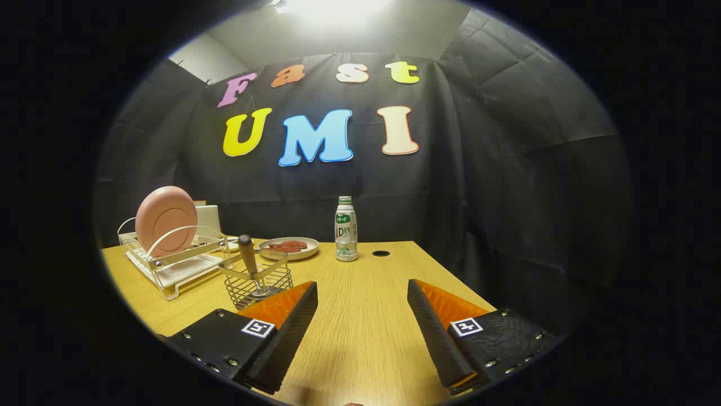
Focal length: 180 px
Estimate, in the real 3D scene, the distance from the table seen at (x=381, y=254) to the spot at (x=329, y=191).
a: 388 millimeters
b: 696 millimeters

a

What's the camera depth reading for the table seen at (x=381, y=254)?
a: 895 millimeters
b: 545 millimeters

b

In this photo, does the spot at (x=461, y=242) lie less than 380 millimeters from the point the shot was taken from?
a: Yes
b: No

b

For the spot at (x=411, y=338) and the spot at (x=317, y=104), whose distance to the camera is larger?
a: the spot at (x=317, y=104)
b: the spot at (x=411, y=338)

a

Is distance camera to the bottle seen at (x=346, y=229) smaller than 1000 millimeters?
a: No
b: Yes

b

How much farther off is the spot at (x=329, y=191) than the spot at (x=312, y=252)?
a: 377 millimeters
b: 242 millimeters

b

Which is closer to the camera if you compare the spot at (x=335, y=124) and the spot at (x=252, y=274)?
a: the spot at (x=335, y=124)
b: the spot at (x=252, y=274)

b

